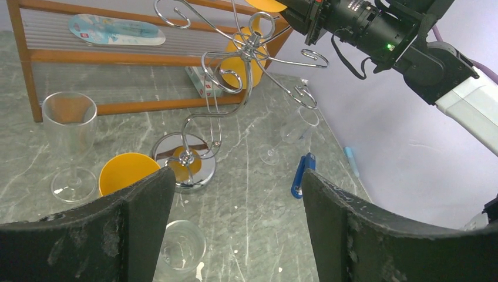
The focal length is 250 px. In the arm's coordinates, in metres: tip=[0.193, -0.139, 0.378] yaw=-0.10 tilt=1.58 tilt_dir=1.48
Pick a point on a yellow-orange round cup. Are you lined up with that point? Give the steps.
Yellow-orange round cup: pixel (130, 165)
Spot straight below the gripper: below the picture
Error right in the picture: about -0.062 m
Error up in the picture: about 0.119 m
Picture right, in the arm's axes = (cos(yaw), sin(yaw)) = (cos(-0.10), sin(-0.10)) = (0.995, -0.100)
Picture up, in the arm's axes = (-sin(yaw), cos(yaw)) = (0.100, 0.995)
Move = error right * picture right + error up * picture up = -0.062 * (0.995, -0.100) + 0.119 * (0.100, 0.995) = (-0.050, 0.125) m
Goal = tip + move = (0.193, -0.139) + (-0.050, 0.125) = (0.143, -0.014) m
Distance to move = sqrt((-0.050)^2 + 0.125^2) = 0.135 m
Lined up (within 0.02 m)? 0.135 >= 0.02, so no
